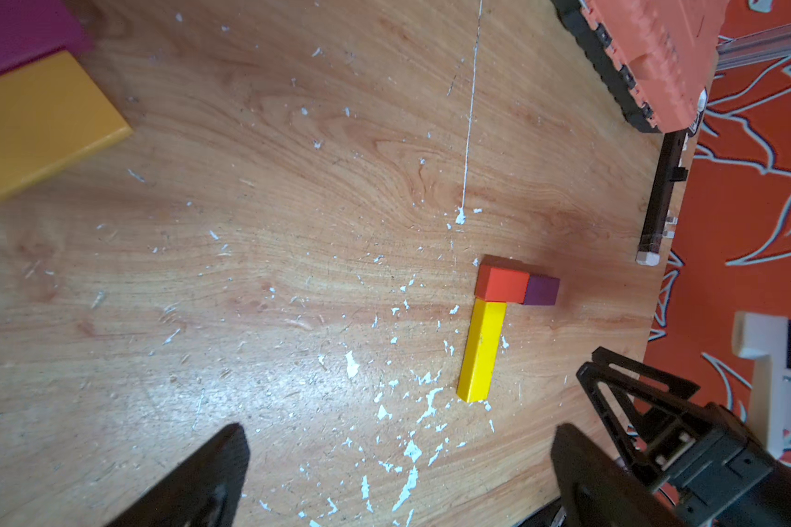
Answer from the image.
To switch this shot from landscape to portrait, suppose you rotate it a quarter turn to the left, counterclockwise. Would the orange block at pixel (x=500, y=283) then sit above or below the yellow-orange block at pixel (x=37, y=116)?
Answer: Above
If the arm carries something sideways from the orange block at pixel (x=500, y=283) to the yellow-orange block at pixel (x=37, y=116), which direction does it move across the picture, left or right?
Answer: Left
If the yellow-orange block at pixel (x=37, y=116) and the orange block at pixel (x=500, y=283) were towed in a line straight toward the camera, would the yellow-orange block at pixel (x=37, y=116) be in front?
Answer: Yes
